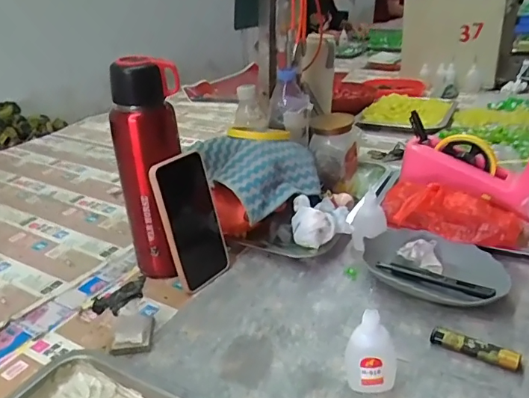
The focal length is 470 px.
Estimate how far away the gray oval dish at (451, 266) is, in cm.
57.2
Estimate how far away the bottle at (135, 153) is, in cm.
57.3
